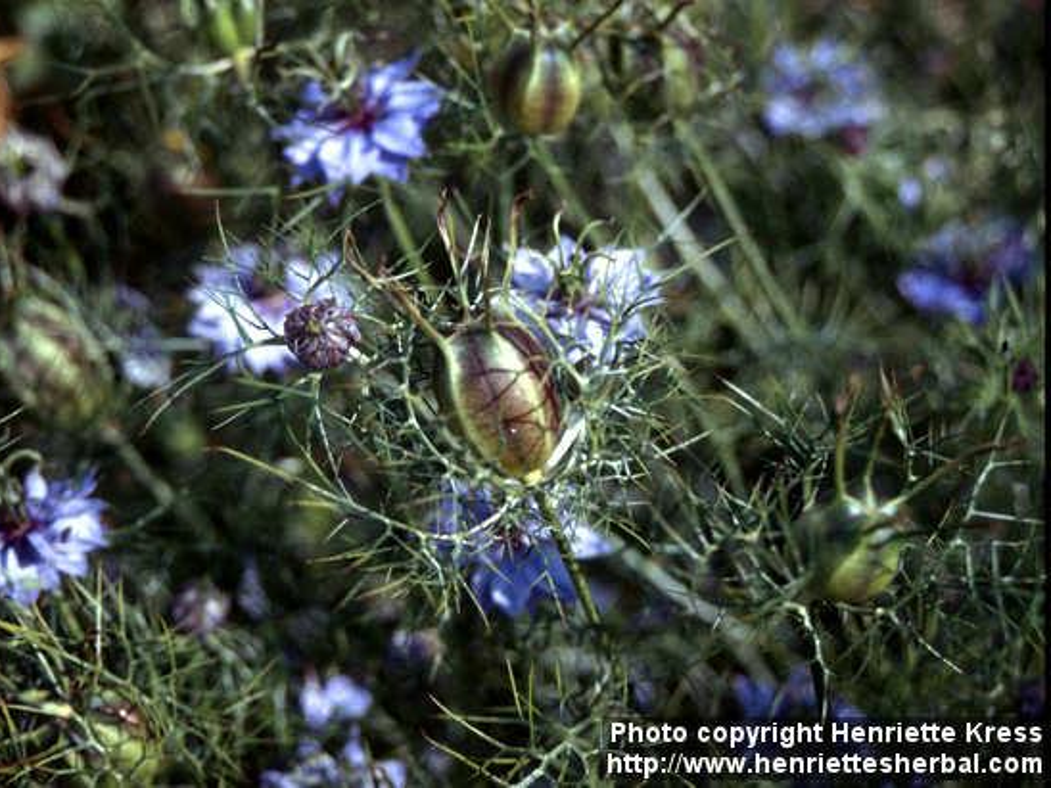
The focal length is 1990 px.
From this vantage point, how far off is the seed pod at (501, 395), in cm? Approximately 30 cm.
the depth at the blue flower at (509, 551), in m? That's 0.33 m.
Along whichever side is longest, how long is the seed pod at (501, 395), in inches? Roughly 1 in.
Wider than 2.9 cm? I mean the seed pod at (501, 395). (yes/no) No
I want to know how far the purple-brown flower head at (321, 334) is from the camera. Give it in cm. 32 cm.
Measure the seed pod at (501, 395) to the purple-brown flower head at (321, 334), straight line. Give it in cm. 3 cm or so.
